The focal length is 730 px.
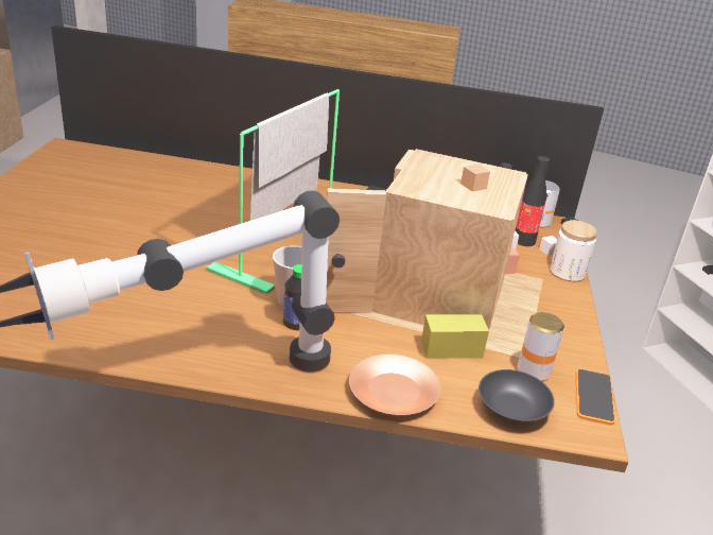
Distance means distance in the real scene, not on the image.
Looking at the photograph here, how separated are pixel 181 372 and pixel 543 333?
0.664 m

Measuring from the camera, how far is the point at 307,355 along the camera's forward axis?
4.434 feet

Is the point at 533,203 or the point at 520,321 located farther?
the point at 533,203

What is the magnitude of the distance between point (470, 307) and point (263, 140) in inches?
21.22

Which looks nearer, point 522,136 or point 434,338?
point 434,338

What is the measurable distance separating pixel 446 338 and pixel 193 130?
1.128 metres

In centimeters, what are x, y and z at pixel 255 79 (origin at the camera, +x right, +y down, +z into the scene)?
(-28.0, -52.3, 204.8)

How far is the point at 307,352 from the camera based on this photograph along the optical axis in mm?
1357

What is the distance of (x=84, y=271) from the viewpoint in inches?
43.49

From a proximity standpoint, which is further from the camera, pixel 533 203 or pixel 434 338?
pixel 533 203

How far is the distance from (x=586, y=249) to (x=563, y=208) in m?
0.438

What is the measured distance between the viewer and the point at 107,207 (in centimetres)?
183.4

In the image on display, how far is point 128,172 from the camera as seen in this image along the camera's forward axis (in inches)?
79.21

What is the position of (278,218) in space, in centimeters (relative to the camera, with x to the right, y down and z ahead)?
(-12.6, -8.0, 119.6)

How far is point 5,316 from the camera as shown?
1.431m

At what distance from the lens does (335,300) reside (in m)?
1.515

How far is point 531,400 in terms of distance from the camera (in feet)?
4.390
